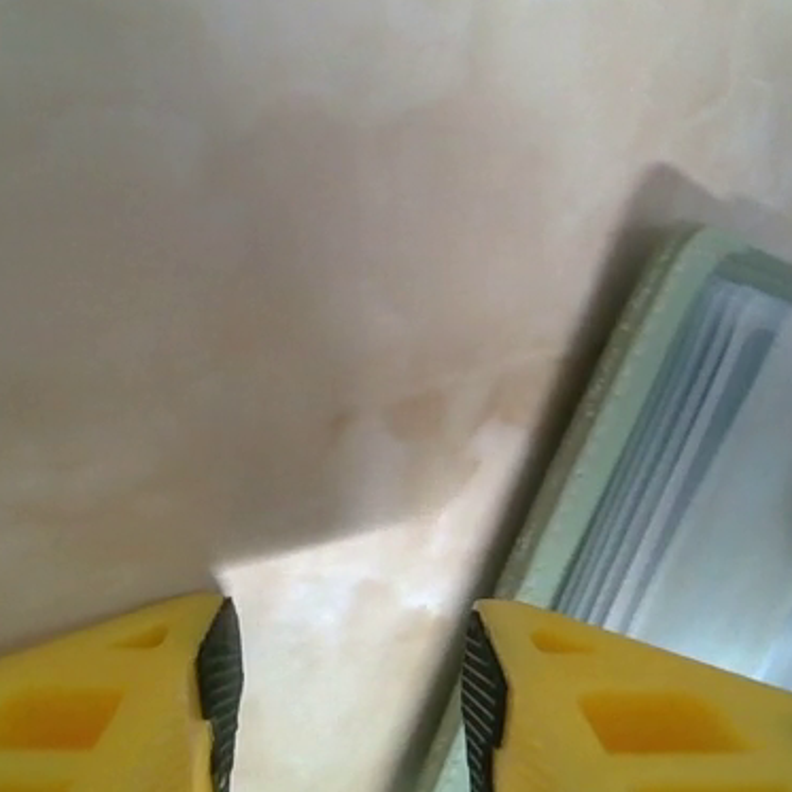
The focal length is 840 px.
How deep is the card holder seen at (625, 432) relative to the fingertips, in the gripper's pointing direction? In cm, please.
2.7 cm
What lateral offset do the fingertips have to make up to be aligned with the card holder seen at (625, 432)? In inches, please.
right: 1.5 in
